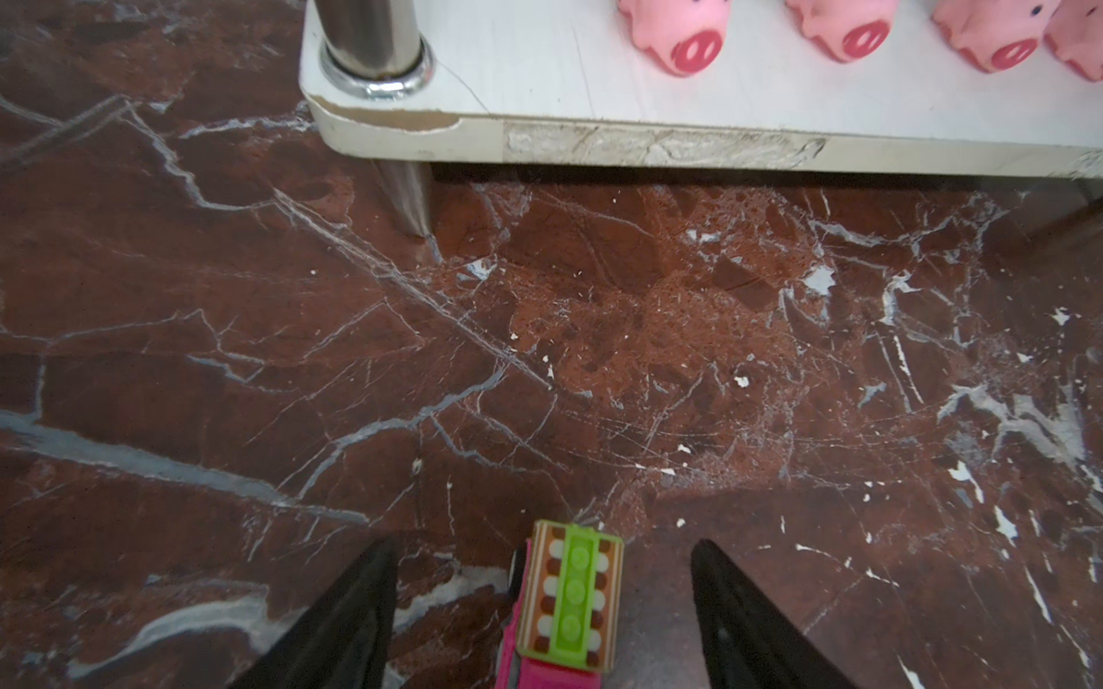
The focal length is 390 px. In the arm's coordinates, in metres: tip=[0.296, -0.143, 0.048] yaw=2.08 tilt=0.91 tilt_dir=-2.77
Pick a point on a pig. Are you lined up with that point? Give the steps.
Pig: at (679, 30)
Spot straight below the gripper: (539, 563)
Error right in the image ≈ 0.035 m
Error up in the image ≈ 0.140 m
Image right, in the arm's axes = (cos(yaw), sin(yaw)) = (cos(2.08), sin(2.08)) = (-0.487, 0.873)
Image up, in the arm's axes = (-sin(yaw), cos(yaw)) = (-0.873, -0.487)
Move = error right × image right + error up × image up = 0.035 × (-0.487, 0.873) + 0.140 × (-0.873, -0.487) = (-0.139, -0.038) m
Goal = tip + move = (0.296, -0.143) + (-0.139, -0.038) = (0.157, -0.181) m
Distance to move = √((-0.139)² + (-0.038)²) = 0.144 m
Lined up (within 0.02 m)? 0.144 ≥ 0.02, so no
